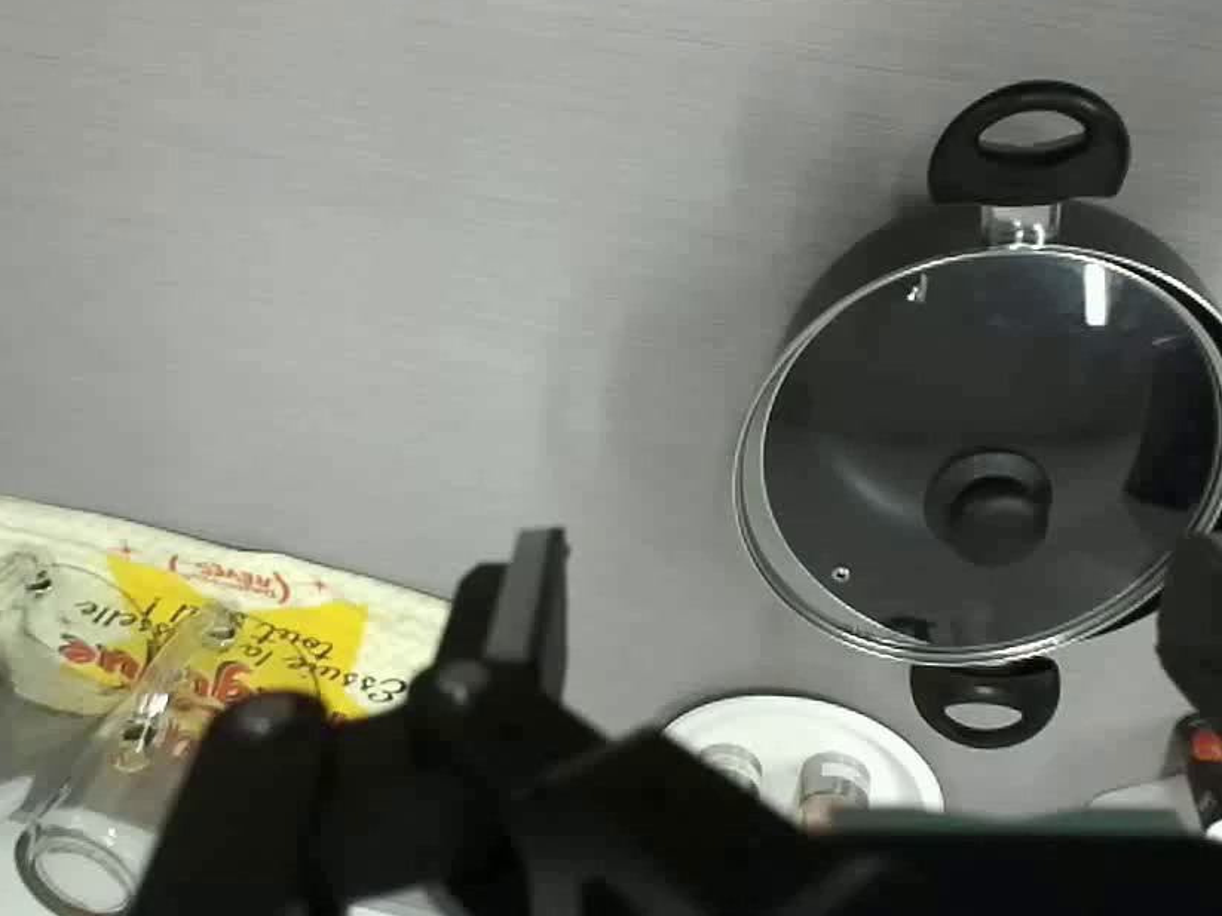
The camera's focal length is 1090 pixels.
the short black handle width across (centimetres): 5
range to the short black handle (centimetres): 47
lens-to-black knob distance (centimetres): 51
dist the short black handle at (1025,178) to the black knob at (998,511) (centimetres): 15
